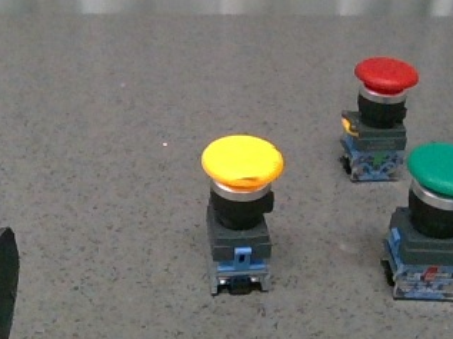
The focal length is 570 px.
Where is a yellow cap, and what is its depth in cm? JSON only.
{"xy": [240, 162], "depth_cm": 26.9}
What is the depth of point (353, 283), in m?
0.298
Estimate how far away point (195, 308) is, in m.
0.282
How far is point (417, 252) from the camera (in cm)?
27.1
